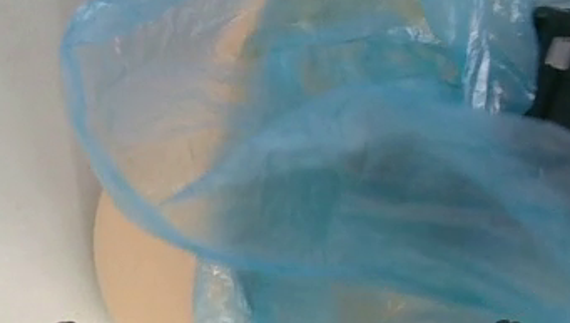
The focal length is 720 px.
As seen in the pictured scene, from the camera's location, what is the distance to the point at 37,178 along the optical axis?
46.0cm

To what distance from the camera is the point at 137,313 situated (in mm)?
471

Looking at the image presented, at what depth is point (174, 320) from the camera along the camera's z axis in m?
0.483

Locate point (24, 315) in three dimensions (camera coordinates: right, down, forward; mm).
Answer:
(-162, 96, 438)

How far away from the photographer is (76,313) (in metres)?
0.453

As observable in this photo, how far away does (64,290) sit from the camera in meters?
0.453

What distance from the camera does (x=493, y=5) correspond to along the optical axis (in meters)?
0.271

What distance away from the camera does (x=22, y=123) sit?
0.463 m

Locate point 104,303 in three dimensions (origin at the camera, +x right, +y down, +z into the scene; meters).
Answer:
(-0.118, 0.093, 0.463)

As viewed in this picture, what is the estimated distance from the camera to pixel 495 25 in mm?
270

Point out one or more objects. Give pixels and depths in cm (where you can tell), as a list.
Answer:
- bag (385, 216)
- bin (142, 281): 47.7 cm

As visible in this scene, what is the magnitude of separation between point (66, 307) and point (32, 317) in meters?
0.021
